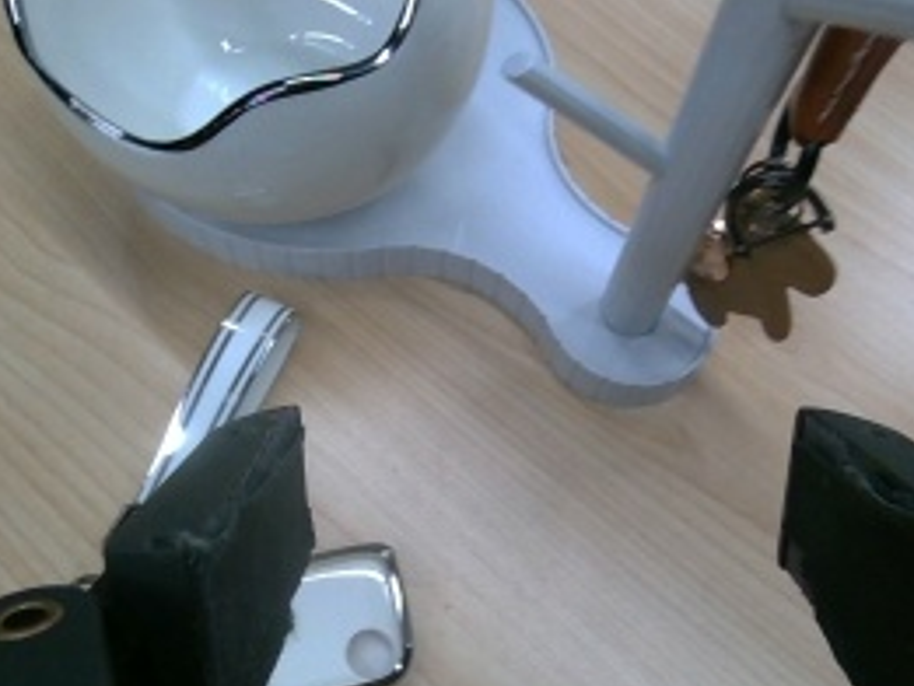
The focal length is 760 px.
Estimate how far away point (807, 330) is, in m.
0.269
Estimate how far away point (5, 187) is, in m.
0.262
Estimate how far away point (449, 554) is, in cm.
22.5
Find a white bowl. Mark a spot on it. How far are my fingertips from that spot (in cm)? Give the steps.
Where the fingertips would meet: at (545, 460), depth: about 11.2 cm
White bowl: at (260, 103), depth: about 17.7 cm
Ahead = object depth - fingertip depth = 17.7 - 11.2 = 6.5 cm
Right of the fingertips: about -6.1 cm
Down from the fingertips: about -7.9 cm
Straight-line distance = sqrt(ahead^2 + right^2 + down^2) = sqrt(6.5^2 + (-6.1)^2 + (-7.9)^2) = 11.9 cm
